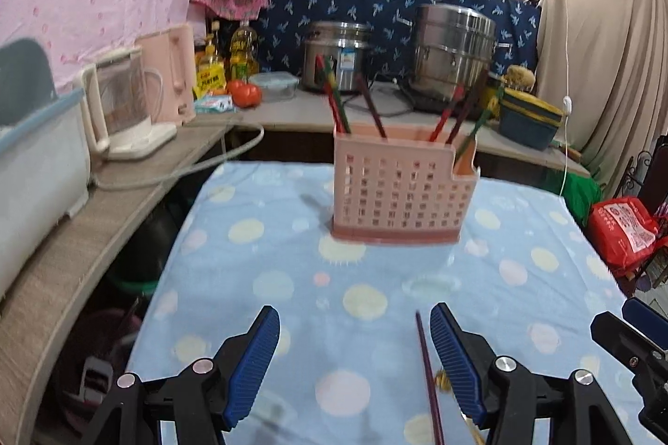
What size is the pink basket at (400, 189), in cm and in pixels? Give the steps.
True size ≈ 15.7 cm
Edges: (403, 243), (408, 125)
Size in the image = √((408 − 403)² + (243 − 125)²) = 118 px
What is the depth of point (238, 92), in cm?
70.2
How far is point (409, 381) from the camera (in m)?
0.237
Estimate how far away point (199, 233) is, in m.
0.373
